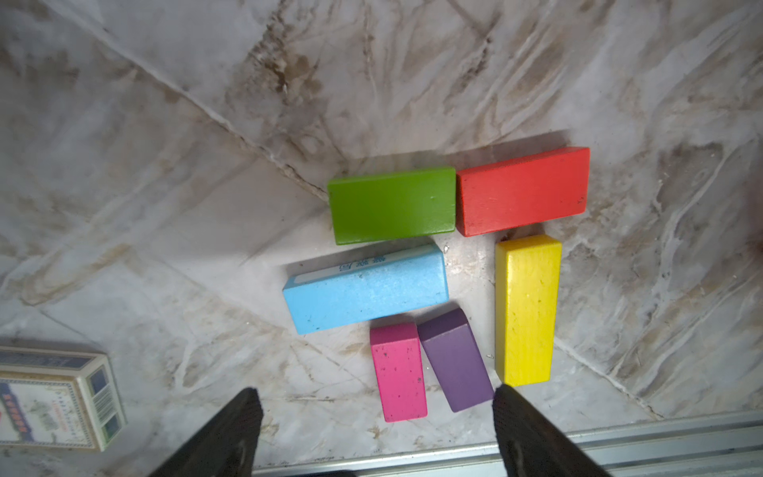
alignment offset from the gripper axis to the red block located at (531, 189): 7.4 centimeters right, 5.3 centimeters up
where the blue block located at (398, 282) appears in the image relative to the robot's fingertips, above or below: above
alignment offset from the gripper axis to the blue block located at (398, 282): 1.2 centimeters right, 0.8 centimeters up
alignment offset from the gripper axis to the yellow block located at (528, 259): 8.1 centimeters right, 1.8 centimeters up
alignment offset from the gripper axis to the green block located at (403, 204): 1.3 centimeters right, 4.7 centimeters up
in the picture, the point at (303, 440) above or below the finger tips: below
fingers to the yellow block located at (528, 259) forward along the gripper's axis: 6.2 centimeters
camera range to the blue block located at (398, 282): 14.2 centimeters
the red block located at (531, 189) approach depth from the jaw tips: 6.3 centimeters
